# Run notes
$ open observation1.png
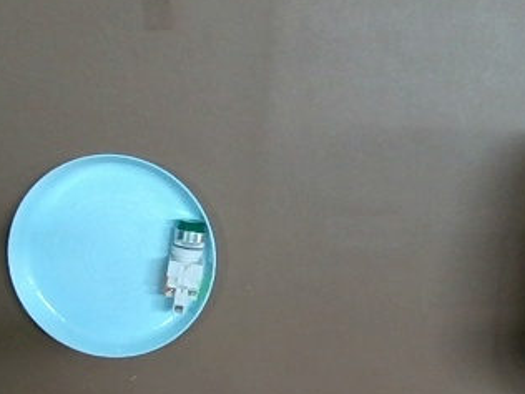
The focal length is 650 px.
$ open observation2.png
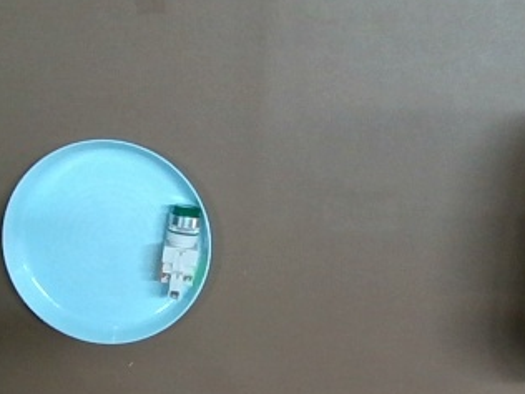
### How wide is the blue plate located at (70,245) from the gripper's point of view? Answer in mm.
~187 mm

